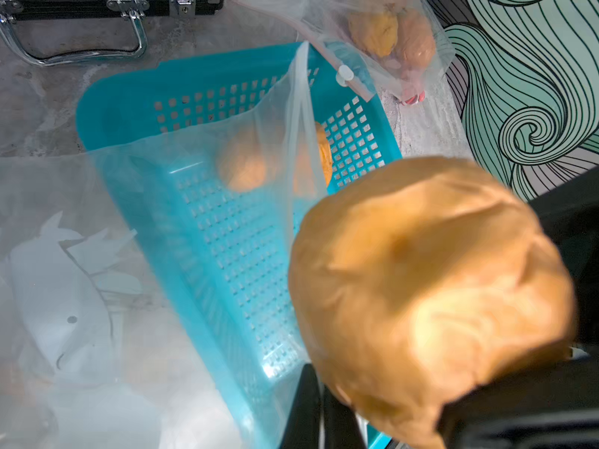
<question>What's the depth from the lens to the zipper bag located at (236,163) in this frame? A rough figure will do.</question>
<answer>It's roughly 29 cm from the lens.</answer>
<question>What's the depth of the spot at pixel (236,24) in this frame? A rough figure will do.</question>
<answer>It's roughly 34 cm from the lens.</answer>
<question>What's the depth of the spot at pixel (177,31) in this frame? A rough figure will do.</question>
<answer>It's roughly 31 cm from the lens.</answer>
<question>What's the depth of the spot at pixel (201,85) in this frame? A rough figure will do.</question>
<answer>It's roughly 22 cm from the lens.</answer>
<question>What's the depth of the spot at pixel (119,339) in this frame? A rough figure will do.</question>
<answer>It's roughly 25 cm from the lens.</answer>
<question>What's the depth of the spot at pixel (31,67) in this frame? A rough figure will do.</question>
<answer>It's roughly 25 cm from the lens.</answer>
